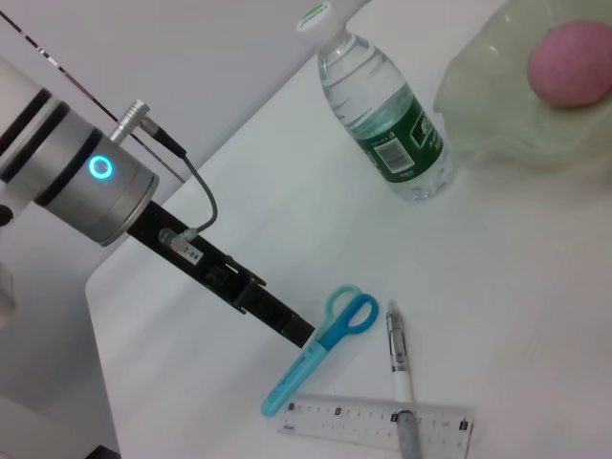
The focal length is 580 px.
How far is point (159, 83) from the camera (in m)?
0.80
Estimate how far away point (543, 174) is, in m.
0.44
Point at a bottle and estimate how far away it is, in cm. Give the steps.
Pixel: (373, 100)
Edge pixels: (341, 123), (405, 80)
Apparent size = sqrt((405 - 341)^2 + (123 - 80)^2) = 77 px
Real size: about 5.8 cm
Distance = focal length * real size / apparent size = 580 * 5.8 / 77 = 43.7 cm
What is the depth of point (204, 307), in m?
0.60
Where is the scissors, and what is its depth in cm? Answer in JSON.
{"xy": [335, 329], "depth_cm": 45.0}
